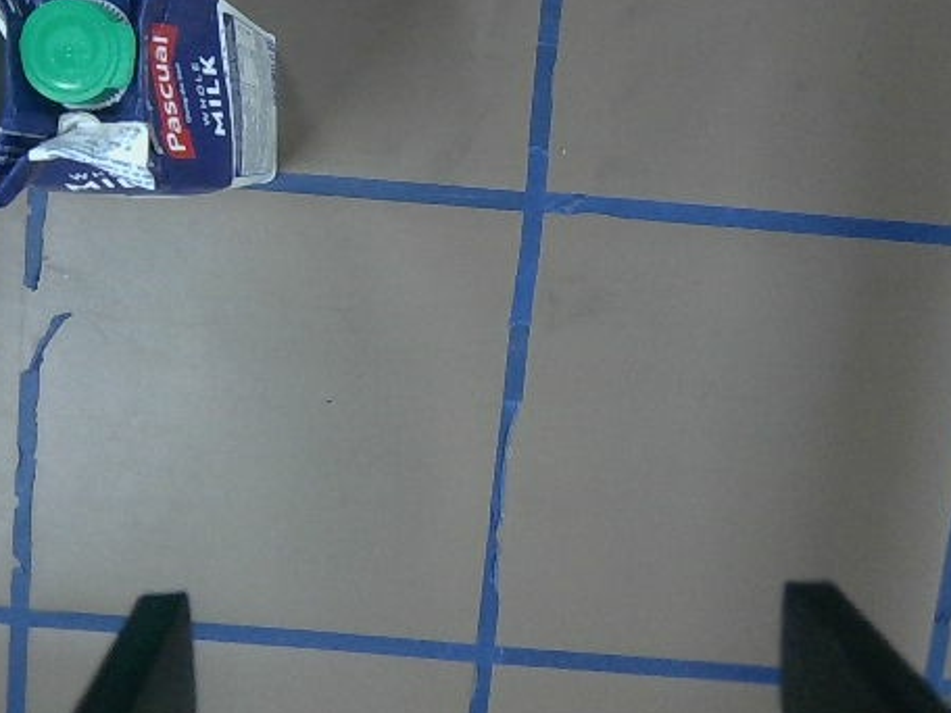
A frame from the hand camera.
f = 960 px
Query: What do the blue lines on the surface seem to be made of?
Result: Adhesive tape
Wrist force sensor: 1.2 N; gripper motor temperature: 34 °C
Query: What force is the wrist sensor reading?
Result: 1.2 N
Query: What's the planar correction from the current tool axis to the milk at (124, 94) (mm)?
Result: left 96 mm; up 95 mm
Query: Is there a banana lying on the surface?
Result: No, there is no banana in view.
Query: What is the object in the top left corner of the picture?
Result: A carton of whole milk
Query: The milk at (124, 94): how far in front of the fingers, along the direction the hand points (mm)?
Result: about 133 mm
